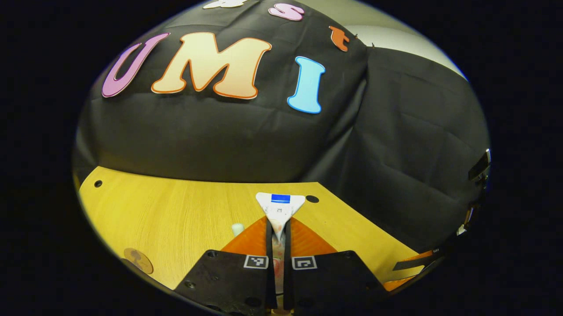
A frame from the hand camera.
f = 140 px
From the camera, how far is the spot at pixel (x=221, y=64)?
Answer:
~32.2 cm
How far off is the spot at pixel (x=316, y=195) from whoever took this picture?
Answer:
~56.8 cm
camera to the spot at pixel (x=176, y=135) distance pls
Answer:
~35.5 cm
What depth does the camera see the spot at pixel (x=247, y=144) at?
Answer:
~50.4 cm
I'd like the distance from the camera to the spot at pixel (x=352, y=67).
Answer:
~57.8 cm
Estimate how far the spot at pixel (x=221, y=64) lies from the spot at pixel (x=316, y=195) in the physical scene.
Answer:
~67.6 cm
